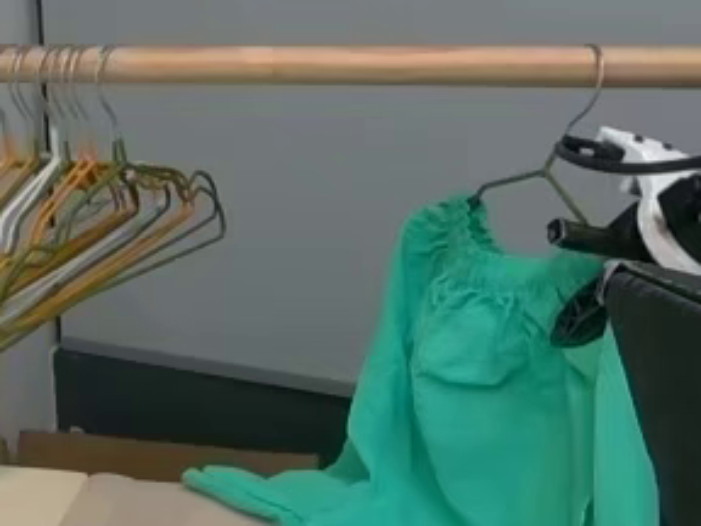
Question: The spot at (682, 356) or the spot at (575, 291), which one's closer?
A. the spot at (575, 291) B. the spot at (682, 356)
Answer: B

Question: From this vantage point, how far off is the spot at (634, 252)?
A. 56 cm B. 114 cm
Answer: A

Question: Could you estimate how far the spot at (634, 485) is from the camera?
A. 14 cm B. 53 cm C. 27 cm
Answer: B

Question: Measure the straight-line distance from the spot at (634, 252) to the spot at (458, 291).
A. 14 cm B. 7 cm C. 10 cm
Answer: A

